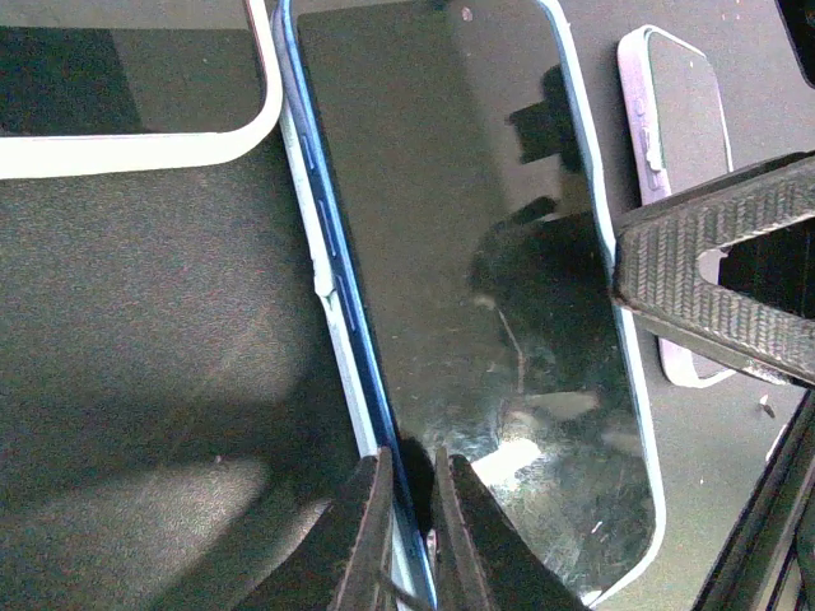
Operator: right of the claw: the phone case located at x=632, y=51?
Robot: Yes
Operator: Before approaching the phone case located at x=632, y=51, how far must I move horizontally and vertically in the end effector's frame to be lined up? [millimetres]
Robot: 86 right and 79 up
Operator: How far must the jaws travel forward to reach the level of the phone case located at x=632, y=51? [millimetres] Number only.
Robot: 152
